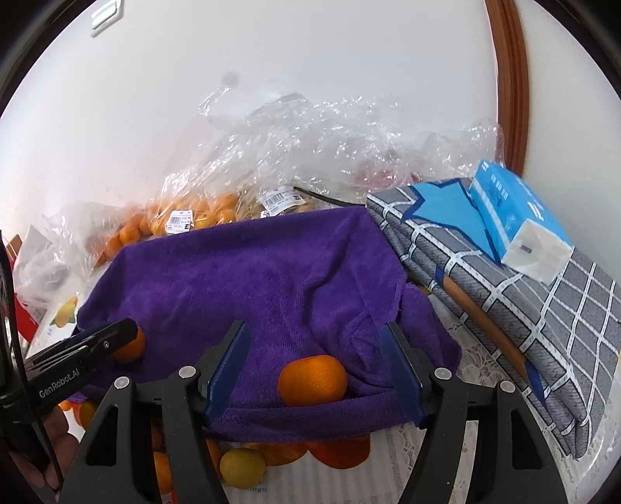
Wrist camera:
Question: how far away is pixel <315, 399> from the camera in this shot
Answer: 11.2 centimetres

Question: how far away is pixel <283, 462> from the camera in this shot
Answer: 10.9 centimetres

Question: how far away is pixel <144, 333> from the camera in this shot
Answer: 18.3 centimetres

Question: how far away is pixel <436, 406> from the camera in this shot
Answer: 6.1 centimetres

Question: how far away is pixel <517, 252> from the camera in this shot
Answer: 16.3 centimetres

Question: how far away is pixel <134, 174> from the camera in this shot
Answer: 35.0 centimetres

